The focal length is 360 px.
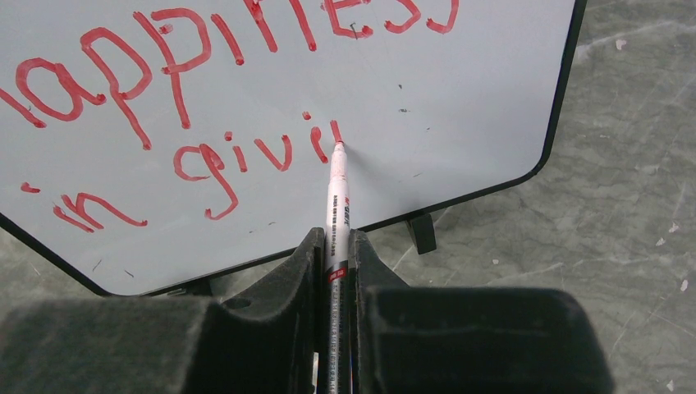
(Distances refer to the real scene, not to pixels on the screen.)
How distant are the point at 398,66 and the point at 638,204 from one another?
0.216 m

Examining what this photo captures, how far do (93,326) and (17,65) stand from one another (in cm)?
15.4

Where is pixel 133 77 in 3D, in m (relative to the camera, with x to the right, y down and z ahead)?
(-0.090, -0.048, 0.144)

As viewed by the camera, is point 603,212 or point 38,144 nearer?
point 38,144

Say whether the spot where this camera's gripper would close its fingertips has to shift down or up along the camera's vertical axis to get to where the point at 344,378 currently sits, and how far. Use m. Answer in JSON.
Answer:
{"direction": "down", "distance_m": 0.032}

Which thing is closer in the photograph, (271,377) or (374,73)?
(271,377)

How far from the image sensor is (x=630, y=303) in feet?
0.787

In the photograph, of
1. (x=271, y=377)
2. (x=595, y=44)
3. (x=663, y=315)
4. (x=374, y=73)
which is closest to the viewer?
(x=271, y=377)

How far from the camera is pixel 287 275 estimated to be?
0.327ft

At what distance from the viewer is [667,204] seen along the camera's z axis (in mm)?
253

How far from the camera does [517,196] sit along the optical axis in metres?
0.258

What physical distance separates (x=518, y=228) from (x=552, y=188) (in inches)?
1.60

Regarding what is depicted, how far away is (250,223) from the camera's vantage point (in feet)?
0.687

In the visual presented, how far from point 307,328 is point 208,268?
0.156 m

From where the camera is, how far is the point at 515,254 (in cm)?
24.9

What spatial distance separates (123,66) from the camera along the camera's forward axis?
0.140 meters

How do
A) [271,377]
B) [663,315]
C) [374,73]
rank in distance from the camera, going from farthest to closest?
[663,315]
[374,73]
[271,377]

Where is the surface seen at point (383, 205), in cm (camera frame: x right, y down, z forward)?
(1.8, 0.6, 22.1)

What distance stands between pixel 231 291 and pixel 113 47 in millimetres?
171

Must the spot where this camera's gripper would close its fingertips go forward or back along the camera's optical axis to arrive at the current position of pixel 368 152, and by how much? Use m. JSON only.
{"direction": "forward", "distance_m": 0.043}

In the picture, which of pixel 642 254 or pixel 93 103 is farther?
pixel 642 254

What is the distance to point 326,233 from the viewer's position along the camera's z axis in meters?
0.145

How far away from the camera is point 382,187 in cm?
21.0

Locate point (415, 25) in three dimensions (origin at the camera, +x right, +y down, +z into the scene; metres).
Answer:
(0.026, -0.073, 0.153)

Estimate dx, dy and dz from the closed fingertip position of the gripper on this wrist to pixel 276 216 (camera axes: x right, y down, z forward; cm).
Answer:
(-4.0, -0.6, 6.0)

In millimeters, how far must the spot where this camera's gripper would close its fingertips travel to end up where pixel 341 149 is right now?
53

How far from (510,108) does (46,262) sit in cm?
33.7
